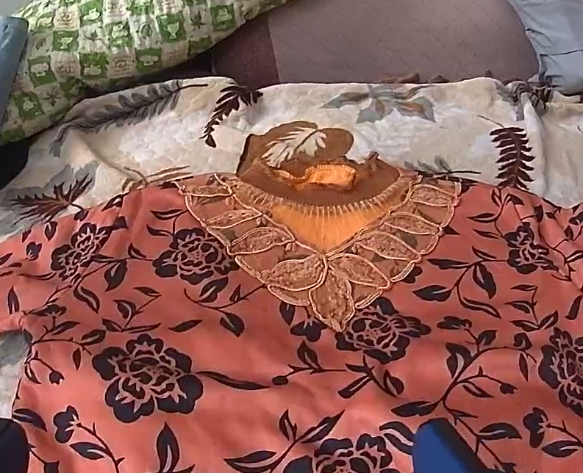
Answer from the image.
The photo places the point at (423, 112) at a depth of 0.59 m.
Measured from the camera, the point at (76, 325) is 0.32 m away.
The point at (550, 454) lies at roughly 0.24 m from the camera.
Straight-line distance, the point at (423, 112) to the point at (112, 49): 0.43 m.
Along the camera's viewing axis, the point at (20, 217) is 0.48 m out.
